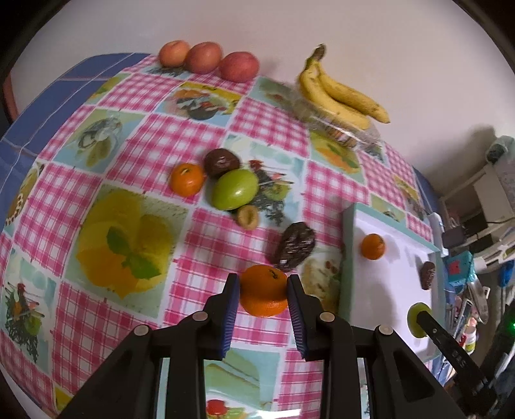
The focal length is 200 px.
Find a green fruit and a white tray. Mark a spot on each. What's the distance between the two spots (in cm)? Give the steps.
Green fruit: pixel (235, 190), depth: about 19.0 cm
White tray: pixel (378, 293), depth: about 23.7 cm
Difference across the image: about 23.5 cm
Depth difference = 23.7 - 19.0 = 4.7 cm
Straight-line distance = sqrt(difference across the image^2 + depth difference^2) = sqrt(23.5^2 + 4.7^2) = 24.0 cm
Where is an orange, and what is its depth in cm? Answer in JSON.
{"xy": [186, 178], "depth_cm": 18.3}
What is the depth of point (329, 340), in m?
0.065
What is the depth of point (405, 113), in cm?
35.6
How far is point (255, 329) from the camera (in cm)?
17.5
